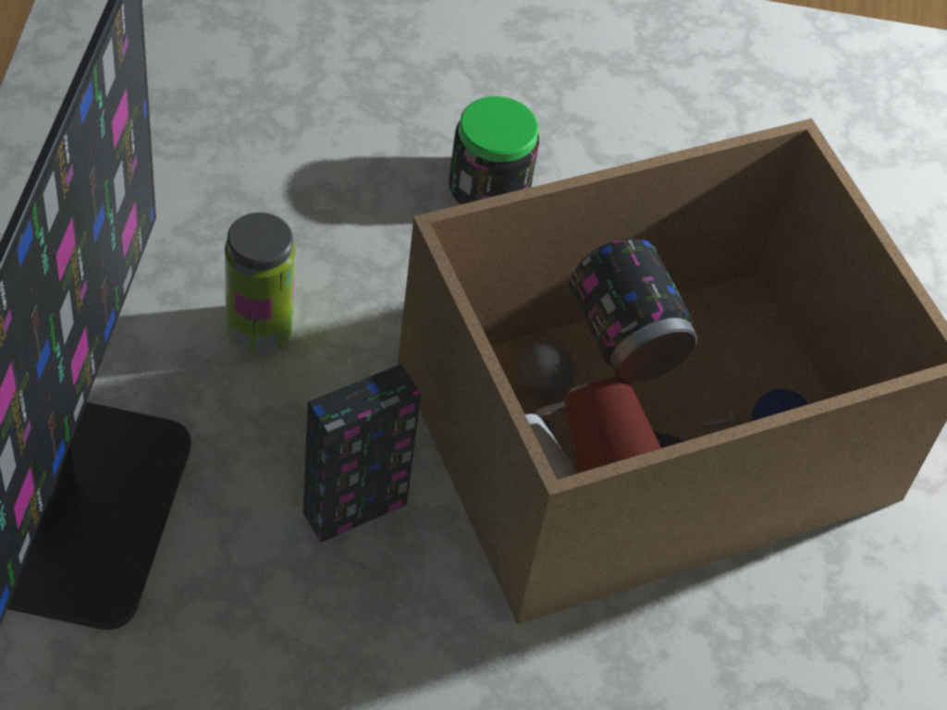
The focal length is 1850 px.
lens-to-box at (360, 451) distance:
1.57 m
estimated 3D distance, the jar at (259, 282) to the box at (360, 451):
0.21 m
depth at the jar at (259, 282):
1.68 m
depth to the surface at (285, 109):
1.97 m
